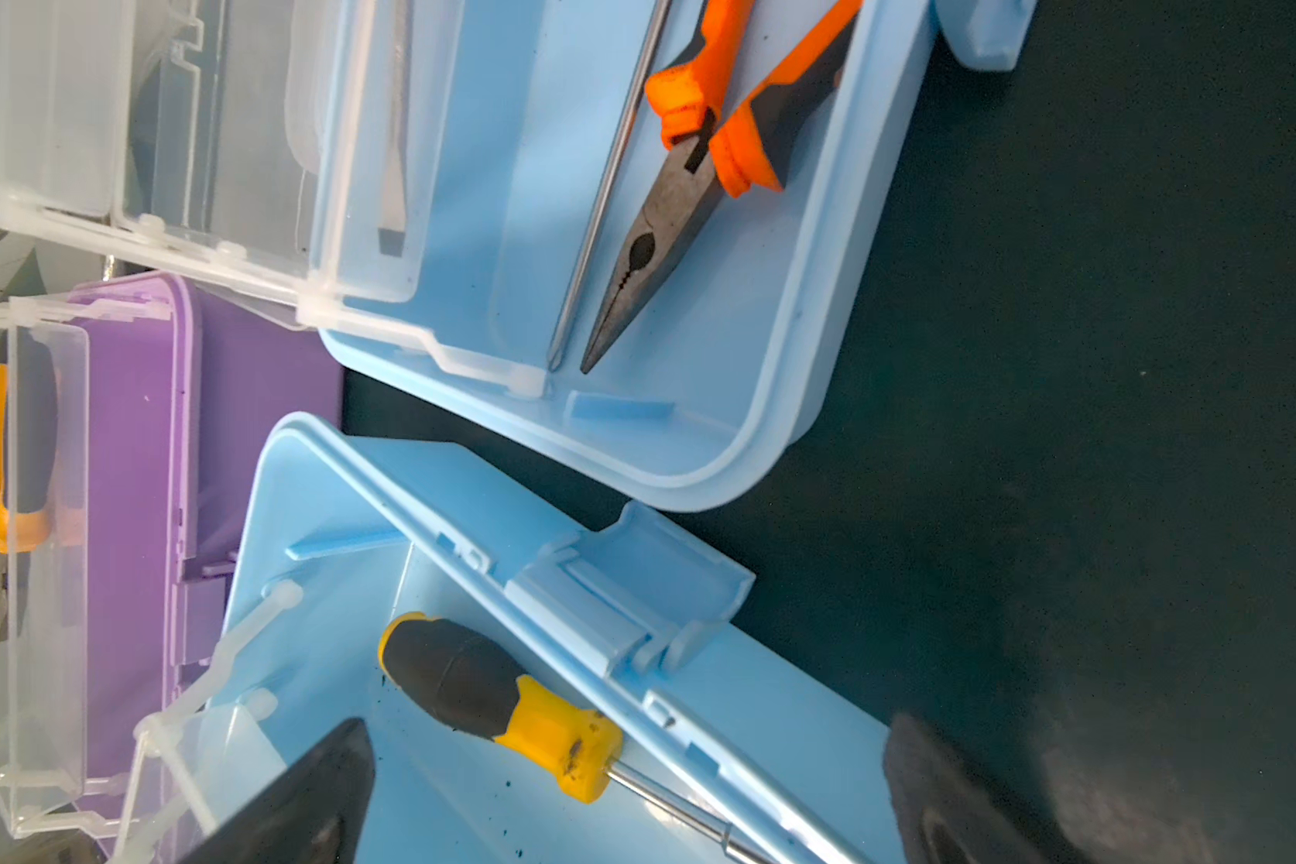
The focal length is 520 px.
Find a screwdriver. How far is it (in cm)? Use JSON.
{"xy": [444, 663], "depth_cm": 19.5}
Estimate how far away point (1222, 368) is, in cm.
11.6
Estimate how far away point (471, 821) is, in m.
0.232
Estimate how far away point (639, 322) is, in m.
0.186
